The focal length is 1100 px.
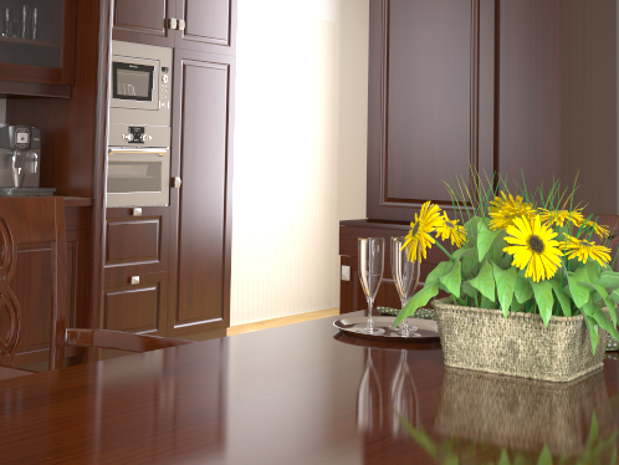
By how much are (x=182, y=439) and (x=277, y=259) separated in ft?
19.7

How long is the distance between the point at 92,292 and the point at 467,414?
12.2 feet

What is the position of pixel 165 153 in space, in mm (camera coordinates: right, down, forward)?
(-689, -375, 5262)

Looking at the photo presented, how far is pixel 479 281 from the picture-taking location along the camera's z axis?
1467mm

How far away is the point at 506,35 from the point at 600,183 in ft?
2.19

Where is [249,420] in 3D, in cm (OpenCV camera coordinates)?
(-6, 20, 120)

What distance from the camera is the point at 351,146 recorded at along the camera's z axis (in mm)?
7795

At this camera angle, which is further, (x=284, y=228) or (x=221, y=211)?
(x=284, y=228)

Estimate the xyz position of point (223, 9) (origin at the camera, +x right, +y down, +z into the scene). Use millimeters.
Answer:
(-440, -1140, 5547)

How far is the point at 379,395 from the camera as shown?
1.35 meters

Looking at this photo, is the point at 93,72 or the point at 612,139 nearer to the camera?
the point at 612,139

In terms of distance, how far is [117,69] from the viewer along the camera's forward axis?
4942 mm

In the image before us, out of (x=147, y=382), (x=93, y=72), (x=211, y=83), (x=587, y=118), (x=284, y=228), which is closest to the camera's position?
(x=147, y=382)

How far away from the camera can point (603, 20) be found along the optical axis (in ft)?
13.3

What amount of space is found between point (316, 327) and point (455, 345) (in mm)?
351

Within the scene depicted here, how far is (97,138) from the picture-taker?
188 inches

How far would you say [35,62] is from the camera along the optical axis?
4667mm

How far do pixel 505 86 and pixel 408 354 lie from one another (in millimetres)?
2369

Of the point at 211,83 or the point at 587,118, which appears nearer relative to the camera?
the point at 587,118

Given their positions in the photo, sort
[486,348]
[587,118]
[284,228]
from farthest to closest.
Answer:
[284,228] → [587,118] → [486,348]

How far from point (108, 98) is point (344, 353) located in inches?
134

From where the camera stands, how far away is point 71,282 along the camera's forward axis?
15.7 ft

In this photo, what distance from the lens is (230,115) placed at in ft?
18.6
